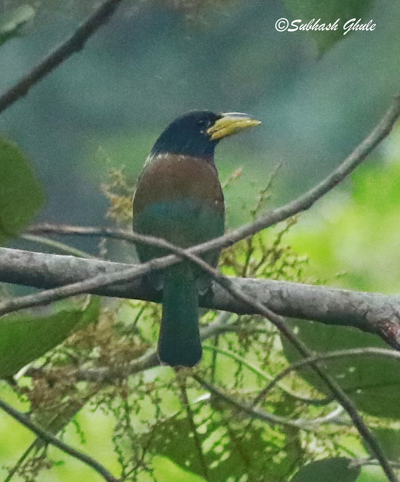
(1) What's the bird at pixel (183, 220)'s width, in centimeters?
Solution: 10.3 cm
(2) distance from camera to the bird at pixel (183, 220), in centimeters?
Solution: 123.3 cm
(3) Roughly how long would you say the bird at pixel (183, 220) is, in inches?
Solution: 11.6 in
